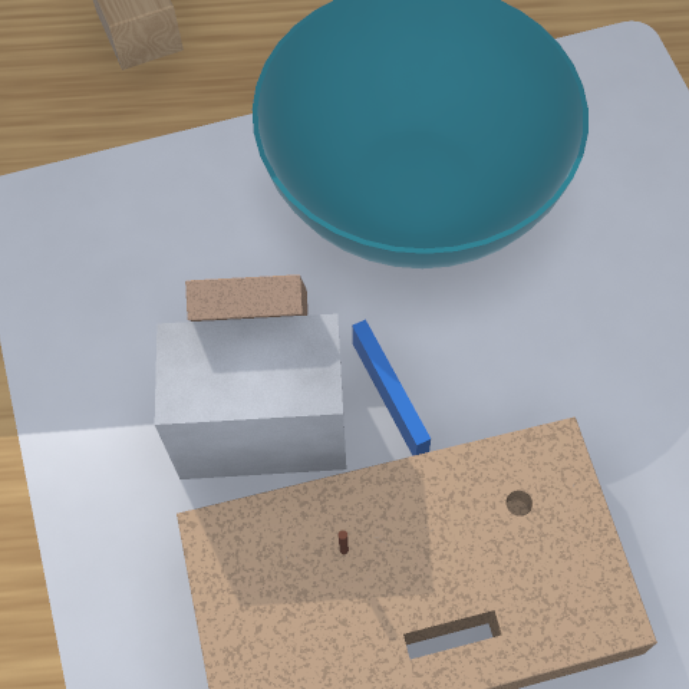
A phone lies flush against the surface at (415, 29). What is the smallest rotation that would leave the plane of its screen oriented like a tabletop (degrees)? 67°
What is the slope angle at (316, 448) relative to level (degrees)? 90°
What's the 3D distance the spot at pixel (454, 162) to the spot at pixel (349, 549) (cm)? 26.1 cm
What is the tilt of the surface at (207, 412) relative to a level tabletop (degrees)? 0°
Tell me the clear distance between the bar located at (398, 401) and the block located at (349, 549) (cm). 0.7 cm
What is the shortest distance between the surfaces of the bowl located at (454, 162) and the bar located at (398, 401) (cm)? 3.2 cm
